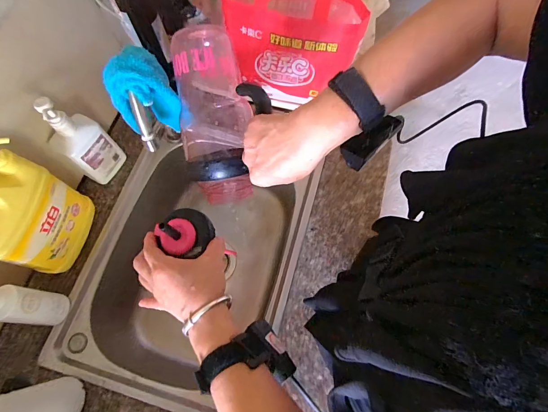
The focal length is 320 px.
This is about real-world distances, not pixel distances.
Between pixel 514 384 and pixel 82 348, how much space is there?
605 mm

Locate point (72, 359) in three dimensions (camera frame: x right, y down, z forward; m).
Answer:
(-0.337, 0.256, 0.528)

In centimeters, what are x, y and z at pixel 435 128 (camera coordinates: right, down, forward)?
(25.1, -12.0, 49.1)

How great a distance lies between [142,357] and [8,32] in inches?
21.27

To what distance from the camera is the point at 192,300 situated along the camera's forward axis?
325 mm

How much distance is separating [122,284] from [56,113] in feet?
1.244

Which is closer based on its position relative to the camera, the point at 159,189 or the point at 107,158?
the point at 107,158

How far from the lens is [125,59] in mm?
398

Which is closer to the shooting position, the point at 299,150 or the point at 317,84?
the point at 299,150

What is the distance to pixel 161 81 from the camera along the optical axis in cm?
42.7

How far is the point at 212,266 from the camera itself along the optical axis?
34.7 centimetres

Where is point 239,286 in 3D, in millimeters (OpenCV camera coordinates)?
(-82, 190, 744)

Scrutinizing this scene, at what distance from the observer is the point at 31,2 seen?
17.07 inches

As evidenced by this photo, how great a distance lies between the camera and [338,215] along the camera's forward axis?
2.013 ft

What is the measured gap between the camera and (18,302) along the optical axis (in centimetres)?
46.4

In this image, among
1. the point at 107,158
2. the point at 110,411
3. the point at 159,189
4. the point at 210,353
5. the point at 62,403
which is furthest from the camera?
the point at 159,189

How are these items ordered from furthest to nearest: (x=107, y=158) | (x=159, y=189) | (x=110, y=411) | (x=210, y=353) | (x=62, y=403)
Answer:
(x=159, y=189) → (x=107, y=158) → (x=110, y=411) → (x=62, y=403) → (x=210, y=353)

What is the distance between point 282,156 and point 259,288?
500 millimetres

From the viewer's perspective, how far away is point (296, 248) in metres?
0.596

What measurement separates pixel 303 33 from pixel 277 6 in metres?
0.123

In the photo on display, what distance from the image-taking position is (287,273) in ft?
1.899

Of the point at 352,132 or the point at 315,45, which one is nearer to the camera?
the point at 352,132

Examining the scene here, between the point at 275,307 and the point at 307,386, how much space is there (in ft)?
0.438
